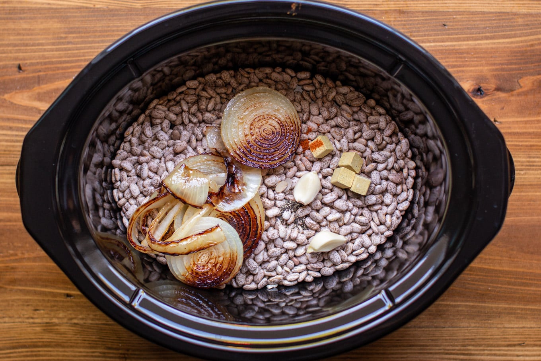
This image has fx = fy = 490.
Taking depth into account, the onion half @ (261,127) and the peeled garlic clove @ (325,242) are 111 mm apart.
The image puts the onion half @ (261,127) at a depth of 420 mm.
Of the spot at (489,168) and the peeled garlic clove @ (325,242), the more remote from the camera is the peeled garlic clove @ (325,242).
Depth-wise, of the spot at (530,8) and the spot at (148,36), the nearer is the spot at (148,36).
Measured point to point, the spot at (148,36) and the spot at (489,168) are 262 mm apart.
